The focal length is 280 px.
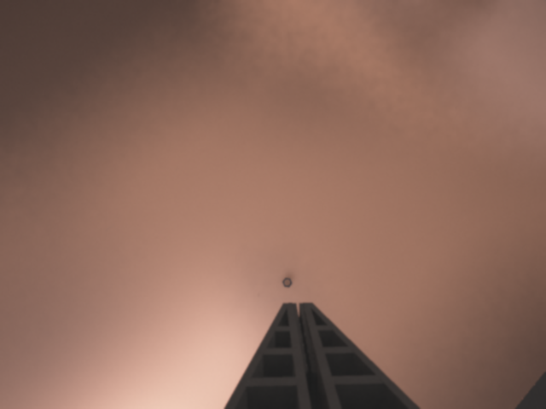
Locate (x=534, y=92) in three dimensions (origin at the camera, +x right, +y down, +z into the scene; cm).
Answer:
(33.7, -14.5, 36.7)

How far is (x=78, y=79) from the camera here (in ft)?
1.162

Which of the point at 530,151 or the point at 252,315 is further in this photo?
the point at 530,151

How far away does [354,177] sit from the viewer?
1.115 feet

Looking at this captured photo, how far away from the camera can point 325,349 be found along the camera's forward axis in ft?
0.267

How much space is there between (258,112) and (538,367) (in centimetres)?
42.3

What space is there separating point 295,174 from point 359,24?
22.6 centimetres

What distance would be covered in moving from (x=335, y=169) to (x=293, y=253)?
11.2 centimetres

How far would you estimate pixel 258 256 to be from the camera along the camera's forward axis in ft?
1.051

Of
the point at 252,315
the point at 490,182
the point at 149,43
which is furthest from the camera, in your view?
the point at 149,43

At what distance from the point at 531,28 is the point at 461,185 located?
0.823 feet

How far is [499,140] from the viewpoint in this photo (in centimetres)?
35.3

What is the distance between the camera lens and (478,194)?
0.340 metres

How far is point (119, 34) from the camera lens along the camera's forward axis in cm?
36.7

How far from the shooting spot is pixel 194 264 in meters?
0.317

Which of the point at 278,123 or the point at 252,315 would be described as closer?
the point at 252,315

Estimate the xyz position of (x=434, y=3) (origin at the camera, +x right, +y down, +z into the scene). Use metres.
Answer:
(0.220, -0.274, 0.387)

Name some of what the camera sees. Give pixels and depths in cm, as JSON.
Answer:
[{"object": "nut", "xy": [289, 284], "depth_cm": 31.5}]
